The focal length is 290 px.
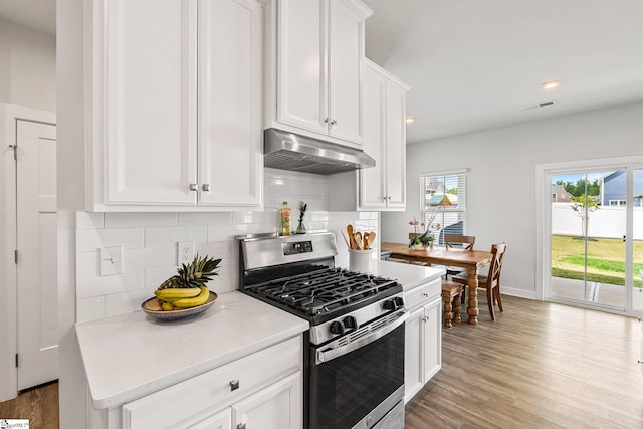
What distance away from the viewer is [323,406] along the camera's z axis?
125cm

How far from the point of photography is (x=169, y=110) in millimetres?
1211

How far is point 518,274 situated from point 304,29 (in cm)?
488

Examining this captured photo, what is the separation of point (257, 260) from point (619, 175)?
4981 millimetres

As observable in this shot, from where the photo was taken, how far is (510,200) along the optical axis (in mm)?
4730

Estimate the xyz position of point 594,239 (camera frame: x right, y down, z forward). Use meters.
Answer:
(3.88, 0.36, 4.12)

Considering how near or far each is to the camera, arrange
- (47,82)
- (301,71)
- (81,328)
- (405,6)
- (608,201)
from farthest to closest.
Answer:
(608,201) > (47,82) > (405,6) > (301,71) > (81,328)

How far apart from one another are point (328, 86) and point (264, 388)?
5.15 feet

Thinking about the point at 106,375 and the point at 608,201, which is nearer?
the point at 106,375

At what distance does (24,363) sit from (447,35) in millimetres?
4193

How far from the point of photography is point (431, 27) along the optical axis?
2.20m

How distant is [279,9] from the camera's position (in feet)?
4.89

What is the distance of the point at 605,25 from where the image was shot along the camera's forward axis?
2180 millimetres

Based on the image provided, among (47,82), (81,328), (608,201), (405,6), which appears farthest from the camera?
(608,201)

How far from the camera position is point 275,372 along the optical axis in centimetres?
116

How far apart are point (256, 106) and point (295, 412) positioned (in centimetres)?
143

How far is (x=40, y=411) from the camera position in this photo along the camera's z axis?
2.04 meters

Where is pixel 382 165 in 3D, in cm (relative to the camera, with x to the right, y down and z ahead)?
(48, -39, 228)

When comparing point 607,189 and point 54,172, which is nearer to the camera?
point 54,172

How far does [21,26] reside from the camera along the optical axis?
2.21 meters

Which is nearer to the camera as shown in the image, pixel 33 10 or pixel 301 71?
pixel 301 71

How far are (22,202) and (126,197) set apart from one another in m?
1.89

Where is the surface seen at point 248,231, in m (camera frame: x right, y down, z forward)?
(-0.45, 0.11, 1.81)
